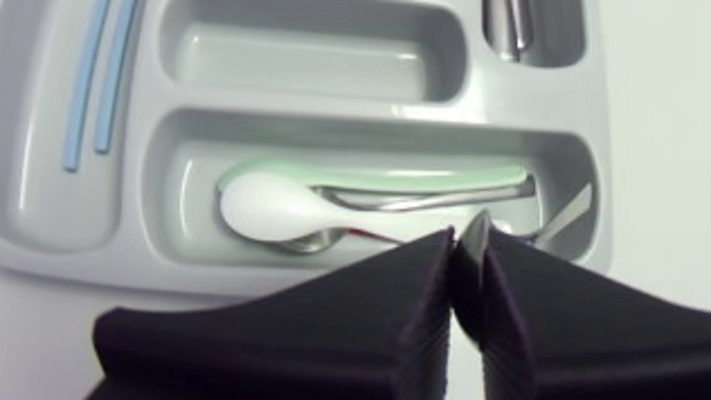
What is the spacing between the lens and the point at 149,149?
0.595ft

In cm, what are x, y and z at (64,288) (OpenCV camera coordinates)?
(-13.2, 4.5, 20.2)

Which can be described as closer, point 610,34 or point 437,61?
point 437,61

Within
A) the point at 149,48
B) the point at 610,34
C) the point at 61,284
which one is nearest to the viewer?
the point at 149,48

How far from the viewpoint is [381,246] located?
21.8 centimetres

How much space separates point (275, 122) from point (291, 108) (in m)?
0.01

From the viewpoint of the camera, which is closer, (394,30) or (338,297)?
(338,297)

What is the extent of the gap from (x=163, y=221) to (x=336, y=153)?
79 millimetres

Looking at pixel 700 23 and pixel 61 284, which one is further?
pixel 700 23

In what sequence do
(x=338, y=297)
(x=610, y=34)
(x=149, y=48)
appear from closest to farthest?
(x=338, y=297)
(x=149, y=48)
(x=610, y=34)

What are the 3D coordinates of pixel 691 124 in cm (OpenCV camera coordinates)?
(20.8, -4.1, 26.7)

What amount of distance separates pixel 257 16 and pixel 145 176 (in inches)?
3.22

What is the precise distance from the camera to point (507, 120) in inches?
7.96

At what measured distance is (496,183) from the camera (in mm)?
235

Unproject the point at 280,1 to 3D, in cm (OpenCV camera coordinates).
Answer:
(-3.3, -7.9, 19.7)

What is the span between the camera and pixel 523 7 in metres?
0.25

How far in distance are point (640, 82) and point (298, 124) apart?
206 millimetres

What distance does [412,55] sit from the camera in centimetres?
22.9

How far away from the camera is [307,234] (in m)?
0.21

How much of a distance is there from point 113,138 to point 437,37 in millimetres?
153

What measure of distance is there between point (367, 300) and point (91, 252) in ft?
0.50

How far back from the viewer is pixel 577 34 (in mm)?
216

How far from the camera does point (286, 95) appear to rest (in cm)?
18.9
